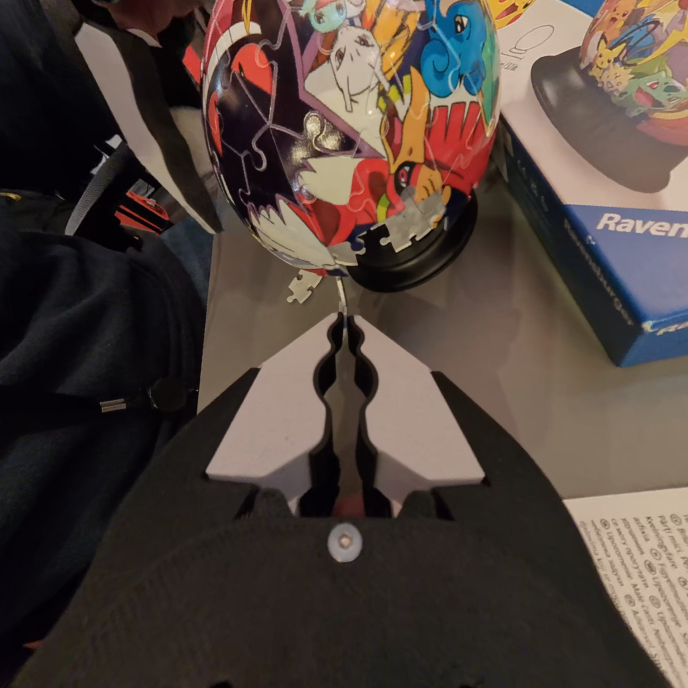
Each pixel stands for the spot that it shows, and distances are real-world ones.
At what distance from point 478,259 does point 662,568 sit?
0.139 meters

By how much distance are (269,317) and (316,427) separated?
0.595 ft

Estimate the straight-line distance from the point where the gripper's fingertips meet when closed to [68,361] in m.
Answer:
0.220

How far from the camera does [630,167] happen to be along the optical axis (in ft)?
0.300

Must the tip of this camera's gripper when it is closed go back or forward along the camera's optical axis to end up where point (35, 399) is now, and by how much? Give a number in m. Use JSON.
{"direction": "forward", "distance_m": 0.043}

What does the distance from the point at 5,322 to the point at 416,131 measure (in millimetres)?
297

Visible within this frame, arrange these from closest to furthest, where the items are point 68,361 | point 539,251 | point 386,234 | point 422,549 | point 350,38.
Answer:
1. point 422,549
2. point 350,38
3. point 386,234
4. point 539,251
5. point 68,361

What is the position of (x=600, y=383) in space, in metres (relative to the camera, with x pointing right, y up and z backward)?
(0.103, -0.016, -0.116)

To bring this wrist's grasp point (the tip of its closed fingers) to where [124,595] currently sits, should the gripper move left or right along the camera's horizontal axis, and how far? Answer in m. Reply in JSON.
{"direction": "left", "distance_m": 0.033}

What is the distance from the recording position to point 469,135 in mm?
95

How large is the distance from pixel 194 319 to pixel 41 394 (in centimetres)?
13.7

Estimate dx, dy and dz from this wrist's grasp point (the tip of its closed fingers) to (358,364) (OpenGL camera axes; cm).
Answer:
(0.5, -2.3, 4.7)

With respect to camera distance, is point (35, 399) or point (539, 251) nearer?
point (539, 251)

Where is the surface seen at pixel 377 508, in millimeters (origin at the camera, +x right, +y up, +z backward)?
(17, -84, -147)

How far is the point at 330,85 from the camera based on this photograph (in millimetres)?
81

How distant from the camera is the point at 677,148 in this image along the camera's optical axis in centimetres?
8.6

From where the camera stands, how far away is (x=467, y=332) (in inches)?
5.94

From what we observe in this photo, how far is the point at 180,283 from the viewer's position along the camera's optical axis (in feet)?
1.079

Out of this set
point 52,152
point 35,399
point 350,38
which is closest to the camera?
point 350,38

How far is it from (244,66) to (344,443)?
16.6 cm

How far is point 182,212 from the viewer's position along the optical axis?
2.212 metres

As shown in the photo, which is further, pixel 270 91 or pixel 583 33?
pixel 583 33

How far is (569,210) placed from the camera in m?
0.098

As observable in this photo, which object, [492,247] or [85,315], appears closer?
[492,247]

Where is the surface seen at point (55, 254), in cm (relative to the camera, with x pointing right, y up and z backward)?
(-25.9, 8.0, -25.9)

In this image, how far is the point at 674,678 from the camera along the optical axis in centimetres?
8.5

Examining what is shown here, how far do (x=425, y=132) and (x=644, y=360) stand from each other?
111 millimetres
